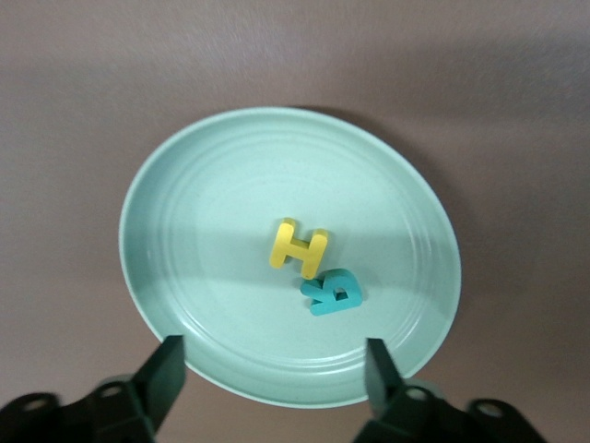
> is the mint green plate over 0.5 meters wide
nope
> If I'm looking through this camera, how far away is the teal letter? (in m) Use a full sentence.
The depth of the teal letter is 0.220 meters.
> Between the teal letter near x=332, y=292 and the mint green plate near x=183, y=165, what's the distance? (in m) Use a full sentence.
distance from the teal letter to the mint green plate is roughly 0.115 meters
